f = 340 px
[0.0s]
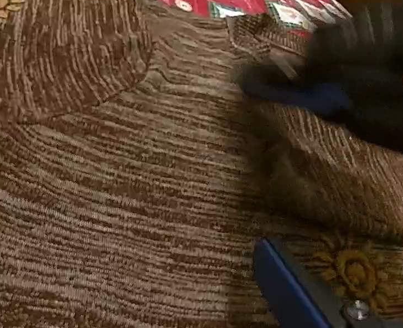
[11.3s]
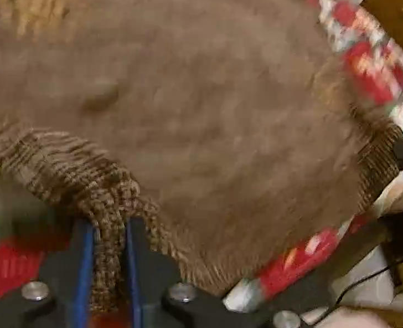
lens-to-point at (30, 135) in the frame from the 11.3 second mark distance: 5 inches
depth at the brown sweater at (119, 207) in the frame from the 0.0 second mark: 5 inches
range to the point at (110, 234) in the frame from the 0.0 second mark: 5 inches
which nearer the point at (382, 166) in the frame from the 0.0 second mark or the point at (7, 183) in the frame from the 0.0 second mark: the point at (7, 183) in the frame from the 0.0 second mark
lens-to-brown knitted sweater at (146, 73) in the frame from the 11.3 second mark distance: 7 inches
